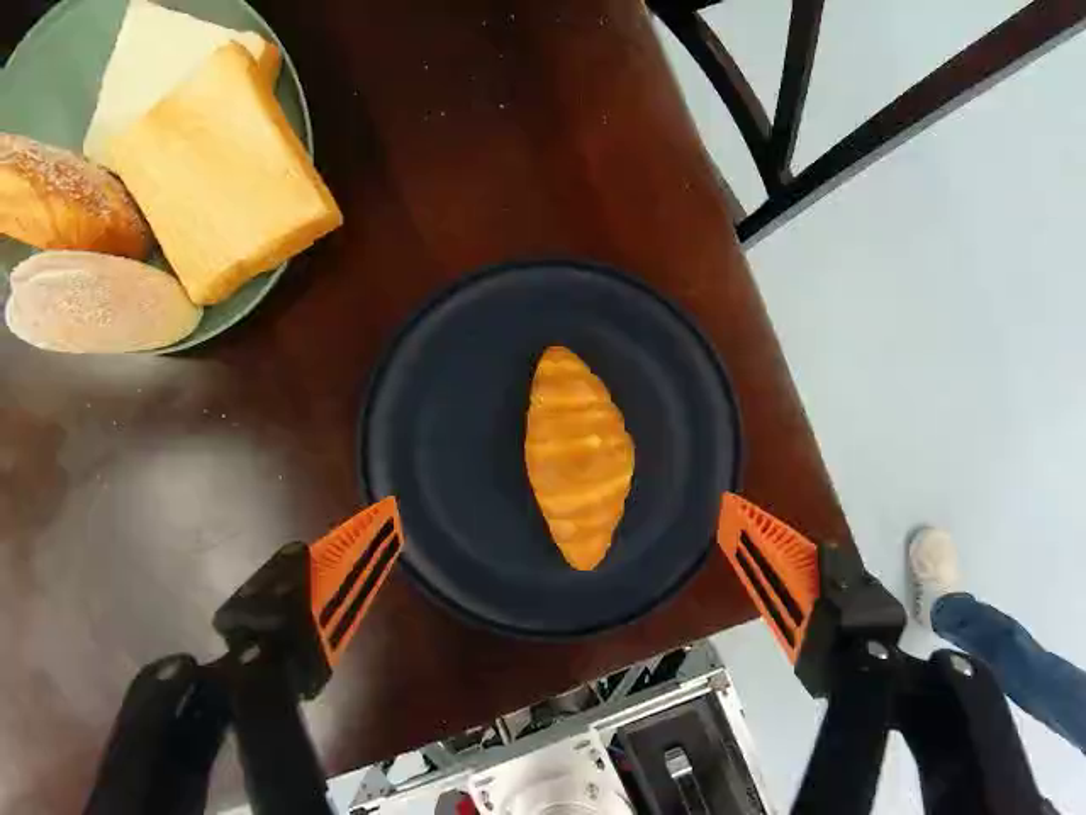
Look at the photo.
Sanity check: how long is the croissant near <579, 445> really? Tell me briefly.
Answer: About 13.6 cm, I think.
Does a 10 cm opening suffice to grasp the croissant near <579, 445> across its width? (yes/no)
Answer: Yes.
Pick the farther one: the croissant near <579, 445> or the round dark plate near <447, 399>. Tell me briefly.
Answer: The round dark plate is more distant.
